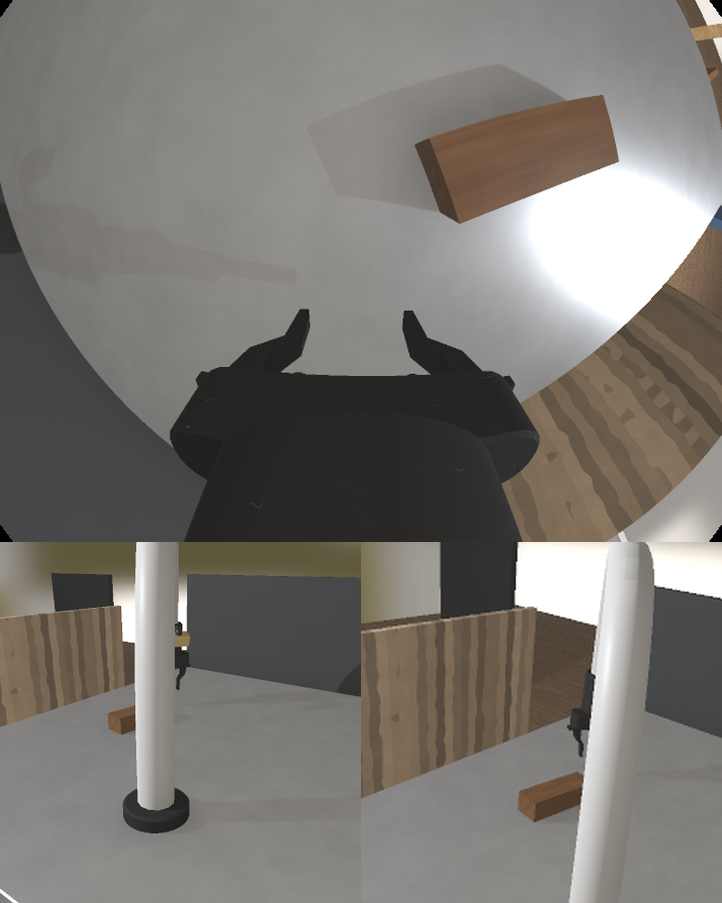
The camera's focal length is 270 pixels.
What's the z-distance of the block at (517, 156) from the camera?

11.1 cm

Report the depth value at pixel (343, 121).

13.7 cm

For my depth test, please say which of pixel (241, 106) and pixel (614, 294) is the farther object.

Pixel (614, 294)

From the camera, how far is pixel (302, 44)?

11.9 cm

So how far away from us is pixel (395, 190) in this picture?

15.1 cm

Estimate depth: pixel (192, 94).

12.6 cm

